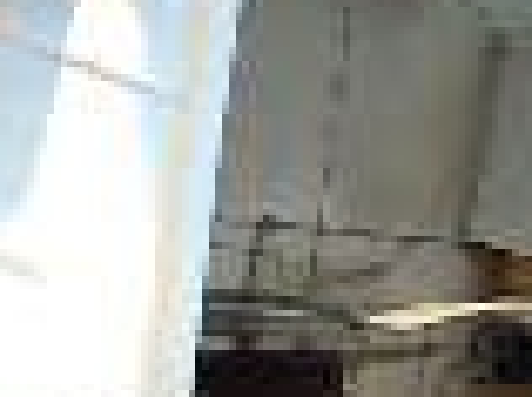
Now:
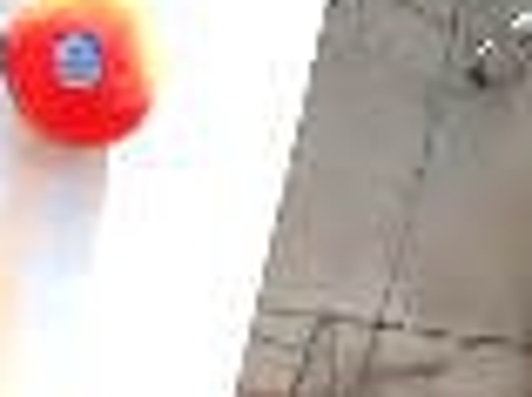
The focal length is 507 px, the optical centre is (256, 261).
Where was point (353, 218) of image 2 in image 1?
[283, 122]
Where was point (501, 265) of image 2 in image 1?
[429, 164]
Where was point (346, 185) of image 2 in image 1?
[273, 89]
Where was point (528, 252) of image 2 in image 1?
[452, 151]
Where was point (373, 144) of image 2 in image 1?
[294, 49]
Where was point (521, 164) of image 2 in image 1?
[437, 66]
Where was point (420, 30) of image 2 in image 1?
out of view
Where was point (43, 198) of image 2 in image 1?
out of view
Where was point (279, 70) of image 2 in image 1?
out of view
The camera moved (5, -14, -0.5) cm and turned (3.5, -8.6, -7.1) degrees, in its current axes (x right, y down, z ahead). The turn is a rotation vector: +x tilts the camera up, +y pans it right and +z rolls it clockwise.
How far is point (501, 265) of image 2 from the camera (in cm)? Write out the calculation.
Same point in image 1: (429, 164)
Lens distortion: too large to triangulate
Estimated depth ≈ 142.7 cm
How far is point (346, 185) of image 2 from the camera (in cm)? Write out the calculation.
Same point in image 1: (273, 89)
Lens distortion: too large to triangulate
Estimated depth ≈ 117.7 cm
